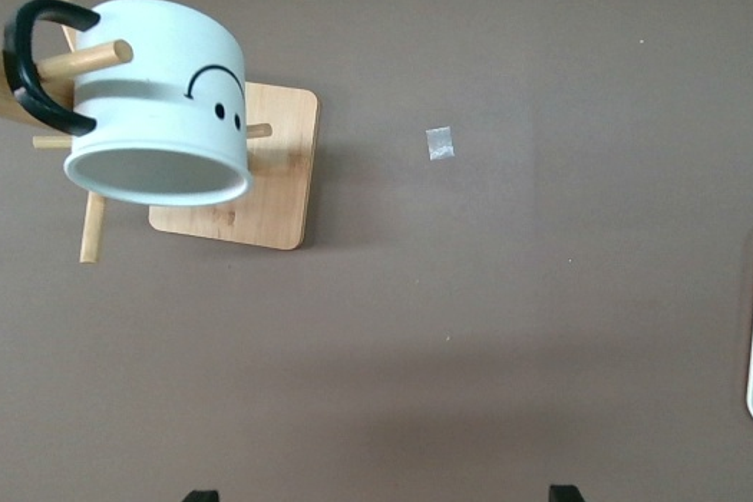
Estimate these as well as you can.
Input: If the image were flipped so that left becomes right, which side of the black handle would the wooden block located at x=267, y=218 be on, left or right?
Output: left
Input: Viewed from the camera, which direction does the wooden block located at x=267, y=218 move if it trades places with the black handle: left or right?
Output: left
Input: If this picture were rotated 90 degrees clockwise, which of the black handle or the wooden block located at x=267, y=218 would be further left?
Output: the wooden block
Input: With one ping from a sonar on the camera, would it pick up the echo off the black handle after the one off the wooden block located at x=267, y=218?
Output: no
